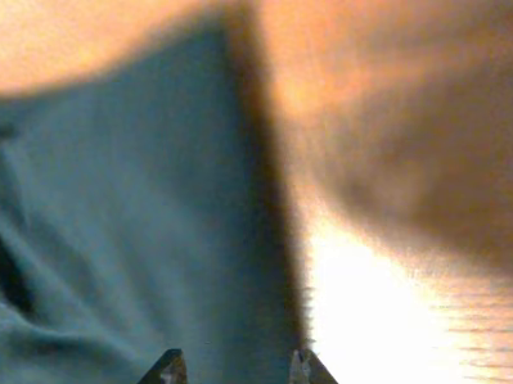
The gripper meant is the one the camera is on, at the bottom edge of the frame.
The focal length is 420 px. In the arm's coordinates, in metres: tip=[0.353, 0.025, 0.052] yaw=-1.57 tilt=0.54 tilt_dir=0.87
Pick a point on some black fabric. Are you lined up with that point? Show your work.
Black fabric: pixel (55, 249)
Where the gripper would land: (313, 309)
Error right in the picture ≈ -0.131 m
Error up in the picture ≈ 0.014 m
Picture right, in the arm's axes = (cos(yaw), sin(yaw)) = (cos(-1.57), sin(-1.57)) = (0.001, -1.000)
Picture up, in the arm's axes = (-sin(yaw), cos(yaw)) = (1.000, 0.001)
Move = error right * picture right + error up * picture up = -0.131 * (0.001, -1.000) + 0.014 * (1.000, 0.001) = (0.014, 0.131) m
Target = tip + move = (0.353, 0.025) + (0.014, 0.131) = (0.367, 0.156) m
Distance to move = sqrt(0.014^2 + 0.131^2) = 0.132 m
Lined up (within 0.02 m)? 0.132 >= 0.02, so no
